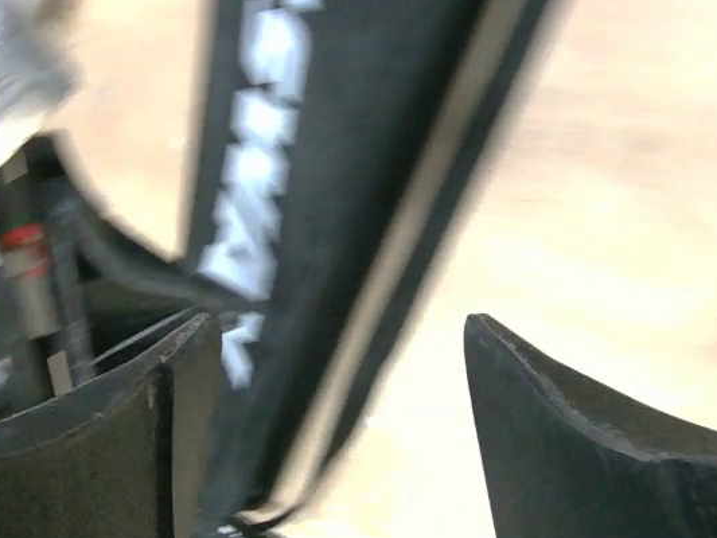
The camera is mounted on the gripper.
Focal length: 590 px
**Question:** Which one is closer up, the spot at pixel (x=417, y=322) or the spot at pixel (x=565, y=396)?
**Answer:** spot at pixel (x=565, y=396)

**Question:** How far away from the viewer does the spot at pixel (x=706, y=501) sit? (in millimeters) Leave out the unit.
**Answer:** 50

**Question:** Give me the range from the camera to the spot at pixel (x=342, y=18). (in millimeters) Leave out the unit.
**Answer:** 263

